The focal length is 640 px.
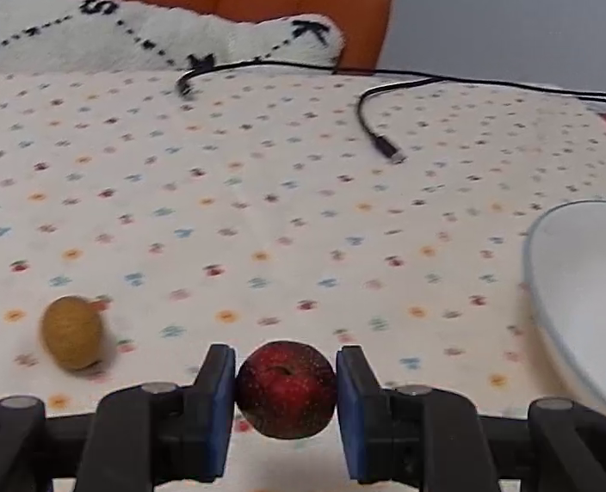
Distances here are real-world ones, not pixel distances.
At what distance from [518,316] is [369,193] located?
117 mm

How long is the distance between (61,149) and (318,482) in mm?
244

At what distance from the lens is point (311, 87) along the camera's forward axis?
0.493 metres

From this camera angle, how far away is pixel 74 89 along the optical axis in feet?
1.382

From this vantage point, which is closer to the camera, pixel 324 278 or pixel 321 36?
pixel 324 278

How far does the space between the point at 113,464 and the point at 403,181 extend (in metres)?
0.335

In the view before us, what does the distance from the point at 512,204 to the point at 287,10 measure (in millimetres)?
552

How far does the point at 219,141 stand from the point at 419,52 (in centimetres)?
141.7

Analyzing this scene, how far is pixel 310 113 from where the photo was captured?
453 mm

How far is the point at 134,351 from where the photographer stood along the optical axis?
24.0cm

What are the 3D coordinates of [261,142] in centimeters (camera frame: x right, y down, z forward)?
(-2.6, -6.5, 40.2)

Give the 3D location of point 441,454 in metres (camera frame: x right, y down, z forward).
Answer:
(0.020, 0.030, 0.086)

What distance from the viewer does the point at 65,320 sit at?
218mm

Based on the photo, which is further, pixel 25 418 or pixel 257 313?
pixel 257 313

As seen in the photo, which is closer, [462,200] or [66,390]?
[66,390]

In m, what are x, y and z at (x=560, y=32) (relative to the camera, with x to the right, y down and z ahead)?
(0.534, -0.434, 1.195)

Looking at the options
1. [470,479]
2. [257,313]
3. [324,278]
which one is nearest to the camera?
[470,479]

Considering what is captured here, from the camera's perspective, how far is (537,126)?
0.518 m

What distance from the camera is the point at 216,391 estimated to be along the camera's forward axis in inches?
4.73

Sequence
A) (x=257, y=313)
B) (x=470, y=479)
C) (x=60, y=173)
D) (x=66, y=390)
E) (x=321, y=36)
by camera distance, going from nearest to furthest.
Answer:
(x=470, y=479) < (x=66, y=390) < (x=257, y=313) < (x=60, y=173) < (x=321, y=36)

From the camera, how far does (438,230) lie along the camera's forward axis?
1.146 feet

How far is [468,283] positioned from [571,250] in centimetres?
5.8

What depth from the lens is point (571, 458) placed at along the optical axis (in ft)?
0.267
